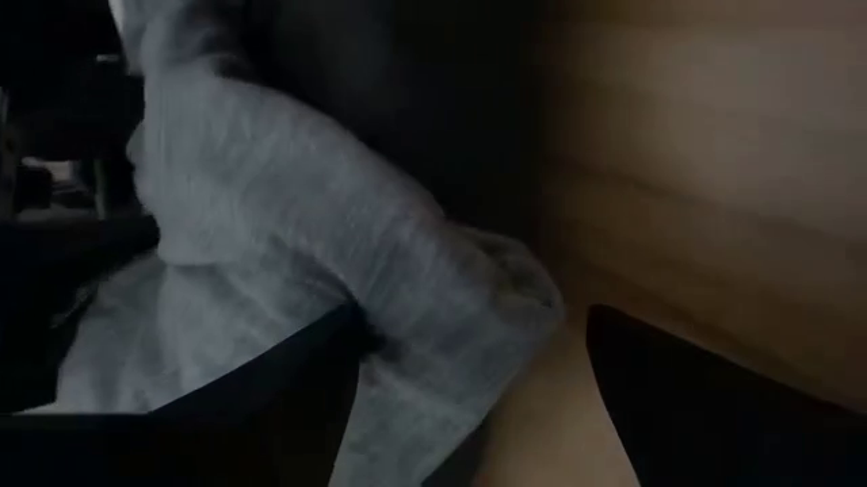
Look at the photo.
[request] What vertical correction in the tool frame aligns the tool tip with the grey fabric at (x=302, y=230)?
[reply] Up: 2.0 cm
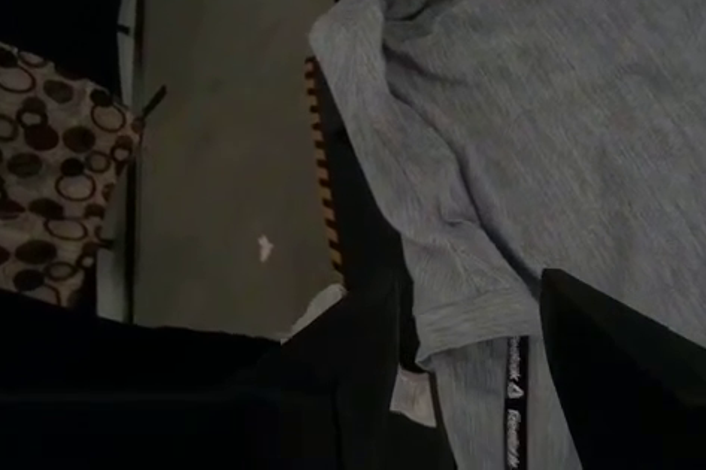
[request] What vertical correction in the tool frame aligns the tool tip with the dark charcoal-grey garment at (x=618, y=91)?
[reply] Up: 2.8 cm
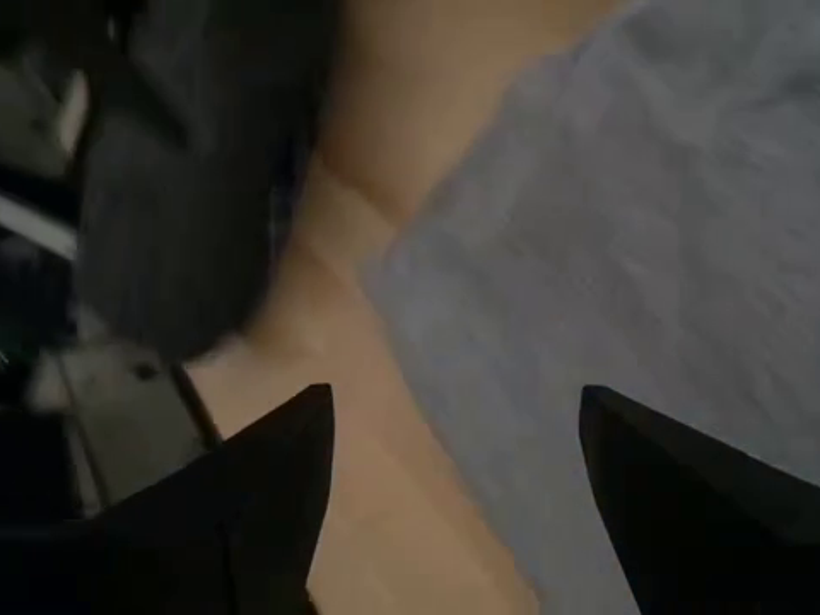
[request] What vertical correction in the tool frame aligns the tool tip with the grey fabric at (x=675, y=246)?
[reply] Up: 0.6 cm
